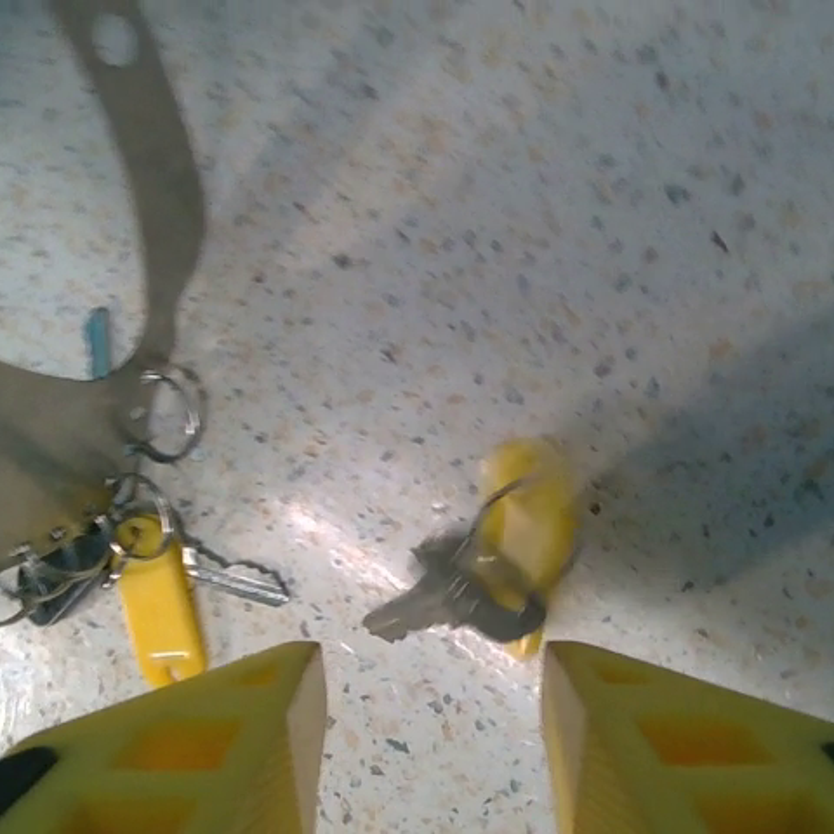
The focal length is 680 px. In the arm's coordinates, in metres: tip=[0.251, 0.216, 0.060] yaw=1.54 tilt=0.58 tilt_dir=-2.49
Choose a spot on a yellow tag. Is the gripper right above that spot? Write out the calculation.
Yellow tag: at (160, 608)
Spot straight below the gripper: (521, 590)
Gap right in the image ≈ -0.096 m
Gap up in the image ≈ -0.015 m
Image right, in the arm's axes = (cos(yaw), sin(yaw)) = (cos(1.54), sin(1.54)) = (0.031, 1.000)
Image up, in the arm's axes = (-sin(yaw), cos(yaw)) = (-1.000, 0.031)
Move = gap right × image right + gap up × image up = -0.096 × (0.031, 1.000) + (-0.015) × (-1.000, 0.031) = (0.012, -0.096) m
New position = tip + move = (0.251, 0.216) + (0.012, -0.096) = (0.263, 0.120) m
Length of the move = √(0.012² + (-0.096)²) = 0.097 m
Lined up (within 0.02 m)? 0.097 ≥ 0.02, so no
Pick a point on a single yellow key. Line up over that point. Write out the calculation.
Single yellow key: at (516, 539)
Spot straight below the gripper: (521, 590)
Gap right in the image ≈ -0.001 m
Gap up in the image ≈ 0.010 m
Image right, in the arm's axes = (cos(yaw), sin(yaw)) = (cos(1.54), sin(1.54)) = (0.031, 1.000)
Image up, in the arm's axes = (-sin(yaw), cos(yaw)) = (-1.000, 0.031)
Move = gap right × image right + gap up × image up = -0.001 × (0.031, 1.000) + 0.010 × (-1.000, 0.031) = (-0.010, -0.001) m
New position = tip + move = (0.251, 0.216) + (-0.010, -0.001) = (0.241, 0.215) m
Length of the move = √((-0.010)² + (-0.001)²) = 0.010 m
Lined up already (within 0.02 m)? 0.010 < 0.02, so yes
